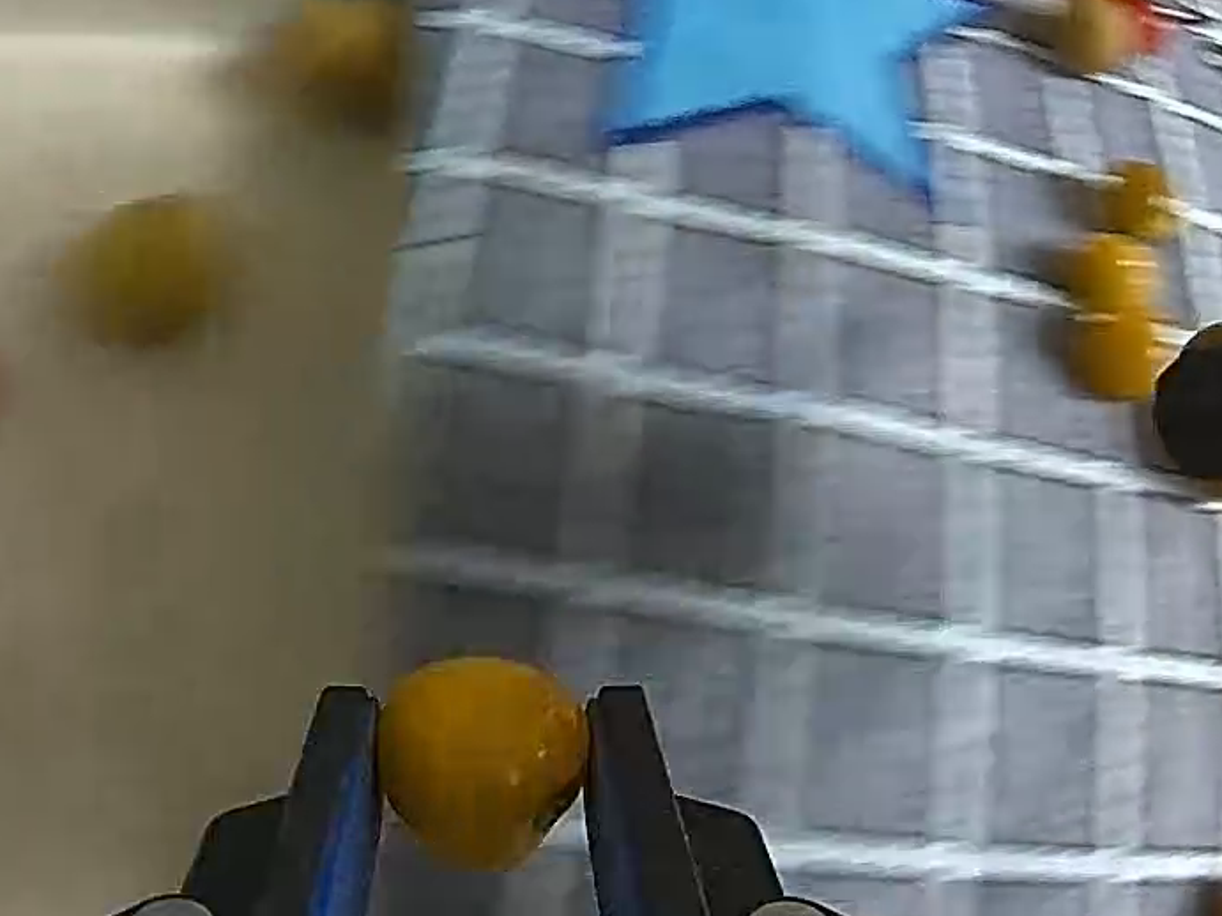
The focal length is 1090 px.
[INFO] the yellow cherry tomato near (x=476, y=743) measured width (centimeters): 2.3
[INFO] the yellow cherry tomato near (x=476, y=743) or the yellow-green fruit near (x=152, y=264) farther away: yellow-green fruit
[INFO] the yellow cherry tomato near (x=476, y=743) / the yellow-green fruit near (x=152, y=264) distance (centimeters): 11.2
